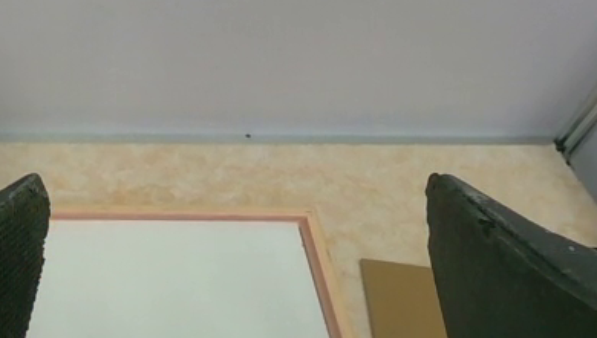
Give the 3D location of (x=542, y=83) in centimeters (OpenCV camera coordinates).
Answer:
(35.9, -12.9, 100.7)

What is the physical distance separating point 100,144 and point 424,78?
0.446m

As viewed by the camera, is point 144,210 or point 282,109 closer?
point 144,210

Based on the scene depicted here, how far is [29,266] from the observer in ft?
0.433

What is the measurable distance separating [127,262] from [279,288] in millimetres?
168

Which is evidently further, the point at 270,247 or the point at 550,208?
the point at 550,208

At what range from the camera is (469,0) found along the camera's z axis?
2.740 feet

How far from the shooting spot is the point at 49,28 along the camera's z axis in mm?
690

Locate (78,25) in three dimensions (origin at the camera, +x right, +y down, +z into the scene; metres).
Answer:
(-0.242, -0.158, 0.698)

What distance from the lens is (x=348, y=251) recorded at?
31.97 inches

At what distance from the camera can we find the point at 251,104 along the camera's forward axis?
0.866 m

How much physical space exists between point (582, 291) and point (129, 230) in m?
0.686

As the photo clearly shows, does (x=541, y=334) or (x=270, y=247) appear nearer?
(x=541, y=334)

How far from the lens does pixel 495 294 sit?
0.114 meters

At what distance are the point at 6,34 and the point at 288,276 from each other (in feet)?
1.342

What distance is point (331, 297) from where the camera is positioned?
2.445ft

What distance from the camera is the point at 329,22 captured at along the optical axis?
796 mm

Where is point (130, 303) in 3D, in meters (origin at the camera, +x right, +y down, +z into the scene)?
(-0.173, 0.137, 0.677)

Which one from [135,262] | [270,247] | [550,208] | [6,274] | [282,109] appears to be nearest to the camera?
[6,274]

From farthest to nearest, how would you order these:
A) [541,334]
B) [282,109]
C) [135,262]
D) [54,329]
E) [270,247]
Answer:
1. [282,109]
2. [270,247]
3. [135,262]
4. [54,329]
5. [541,334]

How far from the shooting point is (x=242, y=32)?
2.531 ft

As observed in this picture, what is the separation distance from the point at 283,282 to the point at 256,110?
0.242 m

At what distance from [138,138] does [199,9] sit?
197 mm
